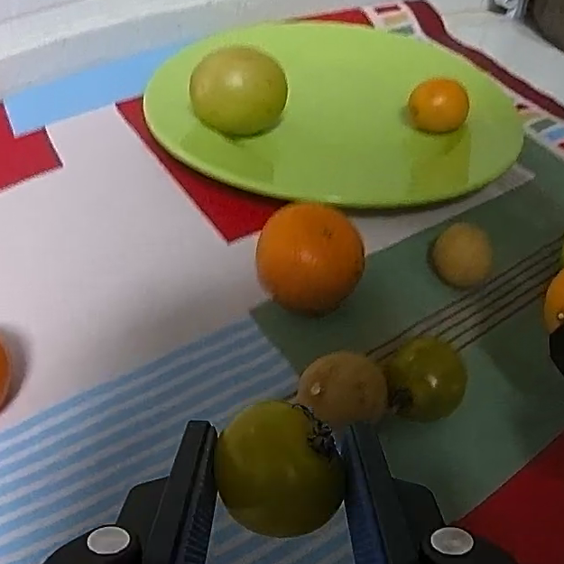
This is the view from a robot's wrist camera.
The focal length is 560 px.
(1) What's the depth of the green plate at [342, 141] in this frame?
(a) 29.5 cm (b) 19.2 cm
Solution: a
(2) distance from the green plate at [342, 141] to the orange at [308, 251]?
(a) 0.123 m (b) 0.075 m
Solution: a
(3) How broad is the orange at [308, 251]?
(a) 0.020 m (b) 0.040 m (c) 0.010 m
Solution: b
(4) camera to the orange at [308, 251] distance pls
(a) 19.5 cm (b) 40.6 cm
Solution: a
